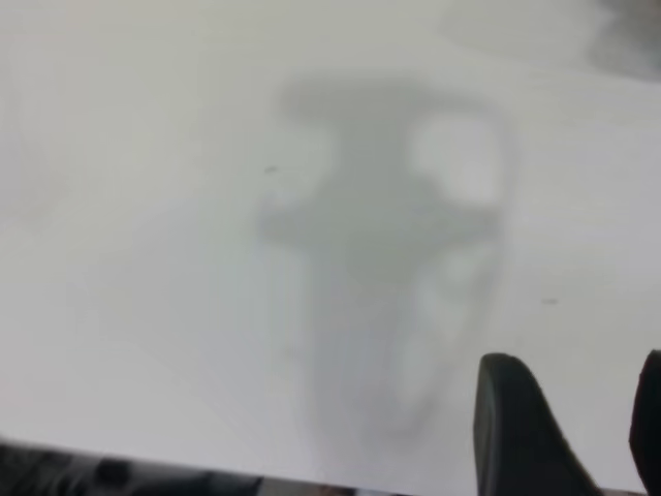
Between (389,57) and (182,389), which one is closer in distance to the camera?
(389,57)

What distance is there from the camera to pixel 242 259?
1.538 feet

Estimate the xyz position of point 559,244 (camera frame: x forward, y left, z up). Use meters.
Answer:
(0.444, -0.155, 0.008)

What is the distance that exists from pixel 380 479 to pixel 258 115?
0.940 feet

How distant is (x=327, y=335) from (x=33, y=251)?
0.764 ft

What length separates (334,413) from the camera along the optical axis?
0.48 m

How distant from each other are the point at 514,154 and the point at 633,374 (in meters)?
0.18

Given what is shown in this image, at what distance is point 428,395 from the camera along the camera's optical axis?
46.9cm

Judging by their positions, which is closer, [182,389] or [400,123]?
[400,123]

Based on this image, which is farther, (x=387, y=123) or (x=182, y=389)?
(x=182, y=389)

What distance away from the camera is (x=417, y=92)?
439 millimetres

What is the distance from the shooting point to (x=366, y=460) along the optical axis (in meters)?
0.48

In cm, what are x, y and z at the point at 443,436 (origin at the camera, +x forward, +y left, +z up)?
(47.3, -7.9, -13.5)

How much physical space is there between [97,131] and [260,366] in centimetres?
21.1

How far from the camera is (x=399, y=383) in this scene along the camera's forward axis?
47.0cm

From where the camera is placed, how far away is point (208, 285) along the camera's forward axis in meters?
0.47

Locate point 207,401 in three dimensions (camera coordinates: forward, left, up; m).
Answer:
(0.488, 0.100, -0.112)

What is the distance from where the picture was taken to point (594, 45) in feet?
1.39

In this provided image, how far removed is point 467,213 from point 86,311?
0.971ft

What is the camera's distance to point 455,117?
1.439 ft
